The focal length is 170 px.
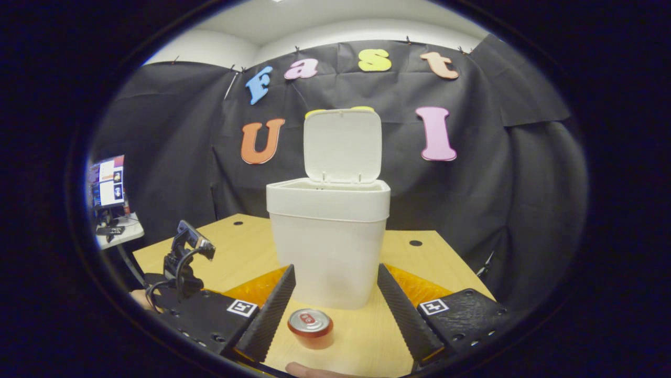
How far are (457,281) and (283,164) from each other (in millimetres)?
938

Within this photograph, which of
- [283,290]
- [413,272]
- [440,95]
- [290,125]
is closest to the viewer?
[283,290]

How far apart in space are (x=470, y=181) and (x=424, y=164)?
25.6cm

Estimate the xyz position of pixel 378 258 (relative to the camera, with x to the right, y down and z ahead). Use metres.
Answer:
(0.065, 0.112, 0.240)

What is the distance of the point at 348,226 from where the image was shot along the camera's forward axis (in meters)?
0.226

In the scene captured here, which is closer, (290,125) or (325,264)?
(325,264)

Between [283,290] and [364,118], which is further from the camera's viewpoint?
[364,118]

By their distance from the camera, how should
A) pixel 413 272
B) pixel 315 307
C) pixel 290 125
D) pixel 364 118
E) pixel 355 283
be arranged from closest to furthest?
pixel 355 283, pixel 315 307, pixel 364 118, pixel 413 272, pixel 290 125

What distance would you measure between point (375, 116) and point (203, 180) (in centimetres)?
111.2

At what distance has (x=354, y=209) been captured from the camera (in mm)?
220

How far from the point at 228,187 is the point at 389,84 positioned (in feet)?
3.908

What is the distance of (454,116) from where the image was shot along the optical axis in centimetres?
55.6

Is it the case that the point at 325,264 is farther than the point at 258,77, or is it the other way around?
the point at 258,77

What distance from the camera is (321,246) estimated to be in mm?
243

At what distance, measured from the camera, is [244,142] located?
2.941ft

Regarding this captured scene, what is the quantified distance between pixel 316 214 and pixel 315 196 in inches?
1.17

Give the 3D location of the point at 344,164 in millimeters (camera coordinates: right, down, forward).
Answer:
(18, -83, 392)

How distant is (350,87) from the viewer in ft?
2.322

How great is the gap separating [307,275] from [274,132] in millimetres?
866

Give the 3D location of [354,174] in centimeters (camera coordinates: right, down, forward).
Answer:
(4.0, -5.6, 39.2)

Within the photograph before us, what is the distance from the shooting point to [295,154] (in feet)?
2.702

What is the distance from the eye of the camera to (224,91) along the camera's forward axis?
82.6 centimetres

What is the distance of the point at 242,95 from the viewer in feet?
2.835
